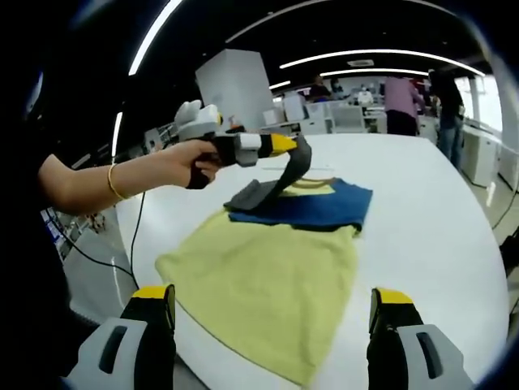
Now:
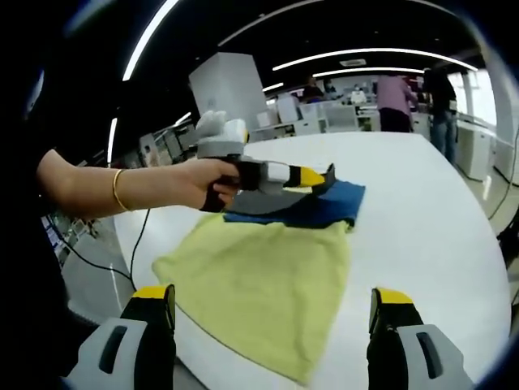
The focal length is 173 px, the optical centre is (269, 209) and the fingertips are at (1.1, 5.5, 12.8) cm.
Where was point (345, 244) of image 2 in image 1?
[351, 248]
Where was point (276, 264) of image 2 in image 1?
[281, 266]
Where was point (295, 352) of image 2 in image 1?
[298, 357]
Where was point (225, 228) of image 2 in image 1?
[230, 228]
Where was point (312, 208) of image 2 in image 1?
[318, 210]
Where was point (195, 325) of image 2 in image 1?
[198, 325]
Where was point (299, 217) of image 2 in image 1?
[305, 219]
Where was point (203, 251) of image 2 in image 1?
[207, 250]
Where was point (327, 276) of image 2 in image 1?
[332, 280]
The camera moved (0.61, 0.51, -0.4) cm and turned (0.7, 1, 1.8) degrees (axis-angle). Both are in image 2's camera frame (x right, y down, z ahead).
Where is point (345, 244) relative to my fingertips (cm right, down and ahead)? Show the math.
Match in image 1: (351, 248)
Lens distortion: small
Without the rotation = (351, 248) rotated by (-0.7, -1, -1.8) degrees = (349, 247)
Shift in x = 349 - 345 = 4 px, too small to triangulate
Estimated depth: about 22.8 cm
Right of the camera: about 10.8 cm
Down from the camera: about 5.0 cm
From the fingertips = (right, down, depth) - fingertips = (10.8, 5.0, 22.8) - (1.1, 5.5, 12.8) = (9.7, -0.5, 10.0) cm
Between the fingers? no
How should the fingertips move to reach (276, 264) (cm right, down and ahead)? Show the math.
Match in image 1: (281, 266)
Lens distortion: small
Without the rotation = (281, 266) rotated by (-0.7, -1, -1.8) degrees = (280, 268)
Shift in x = 280 - 276 = 4 px, too small to triangulate
Estimated depth: about 24.5 cm
Right of the camera: about 1.1 cm
Down from the camera: about 8.1 cm
From the fingertips = (right, down, depth) - fingertips = (1.1, 8.1, 24.5) - (1.1, 5.5, 12.8) = (0.0, 2.6, 11.7) cm
Between the fingers? no
